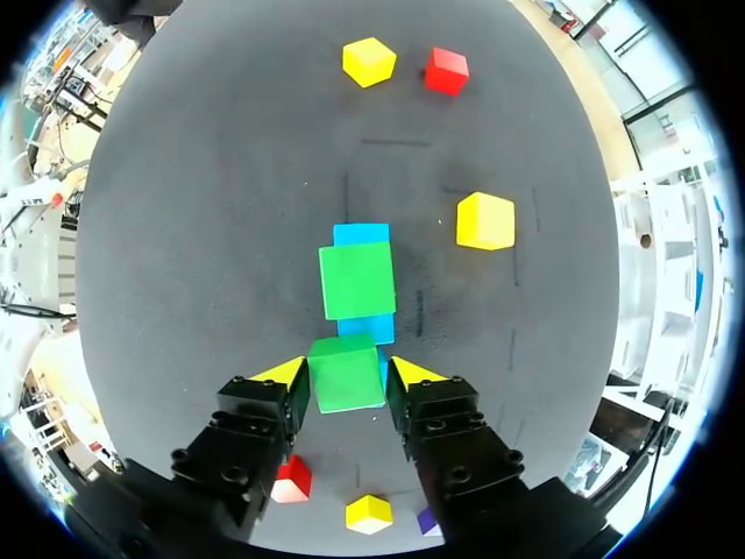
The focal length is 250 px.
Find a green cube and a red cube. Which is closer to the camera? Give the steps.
Green cube: at (355, 270), depth ≈ 9.9 cm
Red cube: at (446, 75), depth ≈ 14.1 cm
Depths: 9.9 < 14.1
Closer to the camera: green cube
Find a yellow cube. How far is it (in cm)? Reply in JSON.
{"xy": [368, 61], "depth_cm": 13.1}
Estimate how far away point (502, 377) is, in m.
0.164
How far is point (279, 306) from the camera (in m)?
0.156
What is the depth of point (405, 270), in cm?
16.0
